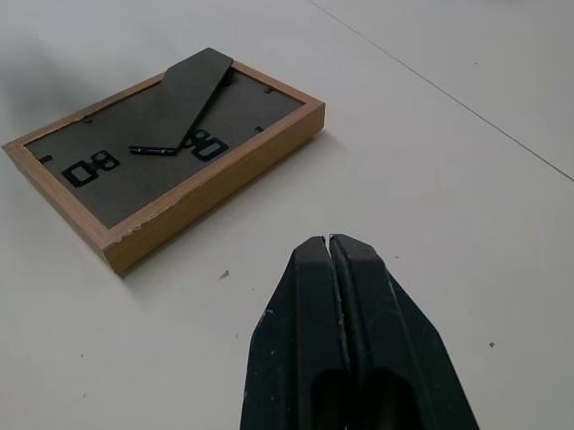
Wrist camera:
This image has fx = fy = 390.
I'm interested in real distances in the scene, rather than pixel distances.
As the crow flies, the spot at pixel (x=132, y=348) to the spot at pixel (x=127, y=91) is 182 mm.
As the crow flies, the spot at pixel (x=227, y=245) to the spot at pixel (x=423, y=319) is 156 mm.
As the crow flies, the spot at pixel (x=116, y=262) to the spot at pixel (x=226, y=172) is 74 mm.
Of the spot at pixel (x=227, y=245) and the spot at pixel (x=132, y=348), the one with the larger depth is the spot at pixel (x=227, y=245).
The range from the camera to the spot at pixel (x=423, y=319) is 68 mm.
The spot at pixel (x=311, y=93) lies at roughly 308 mm from the camera.
